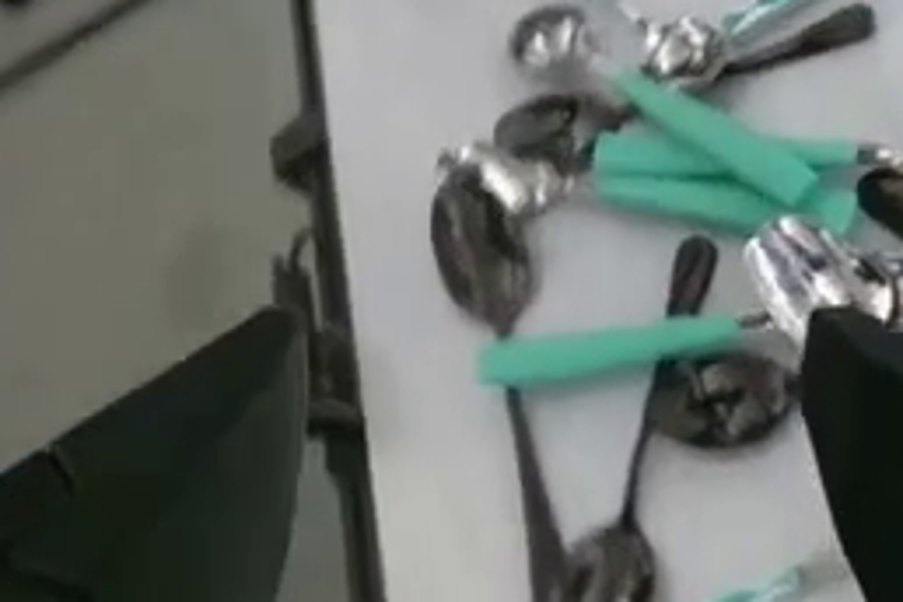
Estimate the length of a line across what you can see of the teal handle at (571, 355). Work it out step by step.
Actual size ≈ 11.0 cm
Opposite edges: (479, 368), (743, 333)
Apparent size = √((743 - 479)² + (368 - 333)²) = 266 px
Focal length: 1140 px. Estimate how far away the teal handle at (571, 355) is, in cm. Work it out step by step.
Distance = focal length · actual size / apparent size = 1140 · 11.0 / 266 = 47.1 cm
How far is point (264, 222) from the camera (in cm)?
184.7
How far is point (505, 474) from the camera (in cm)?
46.7
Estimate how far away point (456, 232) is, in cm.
50.5
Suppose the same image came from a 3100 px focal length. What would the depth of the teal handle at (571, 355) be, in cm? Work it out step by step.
Distance = focal length · actual size / apparent size = 3100 · 11.0 / 266 = 128.2 cm
